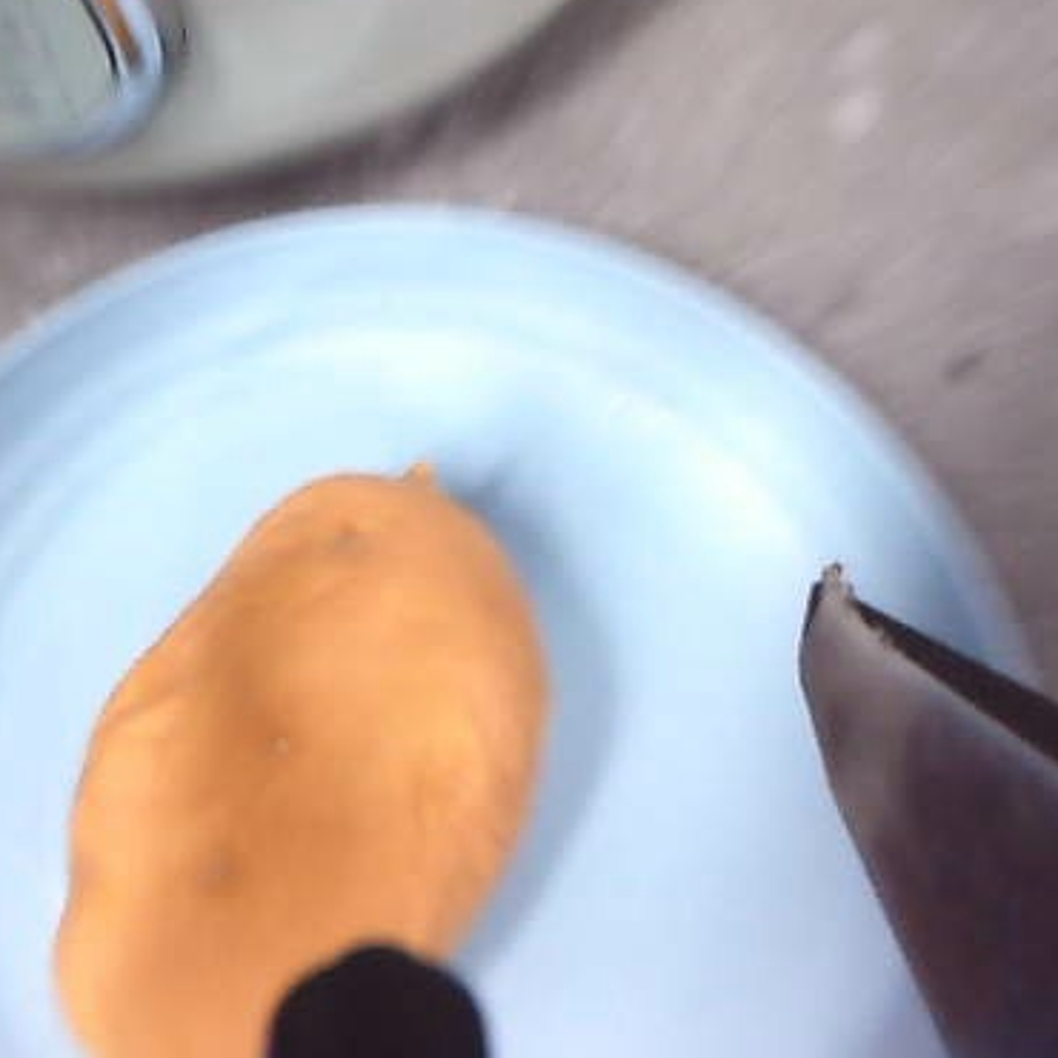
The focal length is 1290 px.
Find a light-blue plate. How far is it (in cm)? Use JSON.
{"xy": [667, 464], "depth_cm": 23.4}
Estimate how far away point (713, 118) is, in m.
0.265
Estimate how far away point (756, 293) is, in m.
0.250
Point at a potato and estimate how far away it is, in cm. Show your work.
Position in the image: (313, 770)
Opposite edges: (141, 658), (459, 936)
Size in the image = sqrt((459 - 141)^2 + (936 - 658)^2) = 422 px
Physical size ≈ 5.8 cm
Distance from the camera = focal length * physical size / size in the image = 1290 * 5.8 / 422 = 17.7 cm
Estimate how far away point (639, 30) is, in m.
0.274
